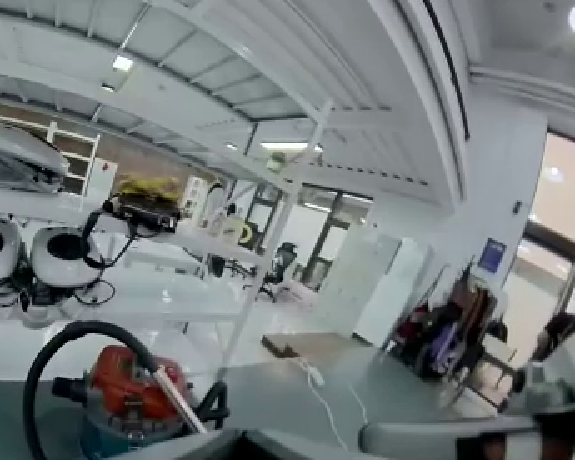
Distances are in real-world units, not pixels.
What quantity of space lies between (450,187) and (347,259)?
188.3 cm

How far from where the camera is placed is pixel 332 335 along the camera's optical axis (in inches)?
128.90

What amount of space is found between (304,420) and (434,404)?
1937mm

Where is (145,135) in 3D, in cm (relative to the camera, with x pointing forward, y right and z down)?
(130.4, -75.5, -57.1)

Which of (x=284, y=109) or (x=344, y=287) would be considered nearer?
(x=284, y=109)

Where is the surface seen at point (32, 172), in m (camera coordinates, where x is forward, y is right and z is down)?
(0.741, -0.991, -0.320)

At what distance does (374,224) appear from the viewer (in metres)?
4.574

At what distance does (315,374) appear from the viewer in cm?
169.5

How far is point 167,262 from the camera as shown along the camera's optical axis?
5.435 feet

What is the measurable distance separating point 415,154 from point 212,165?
3009mm

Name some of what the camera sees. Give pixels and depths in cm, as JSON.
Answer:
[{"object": "vacuum", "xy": [125, 385], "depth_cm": 42.8}]

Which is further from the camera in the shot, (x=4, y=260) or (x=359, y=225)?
(x=359, y=225)

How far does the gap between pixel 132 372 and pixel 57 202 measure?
2.337 feet

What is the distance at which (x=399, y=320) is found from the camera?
11.726 ft

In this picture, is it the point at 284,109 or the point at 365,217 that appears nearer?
the point at 284,109

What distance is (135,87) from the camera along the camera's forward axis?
11.811 ft

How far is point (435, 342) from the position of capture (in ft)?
9.953

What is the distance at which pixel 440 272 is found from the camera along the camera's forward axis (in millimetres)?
3556
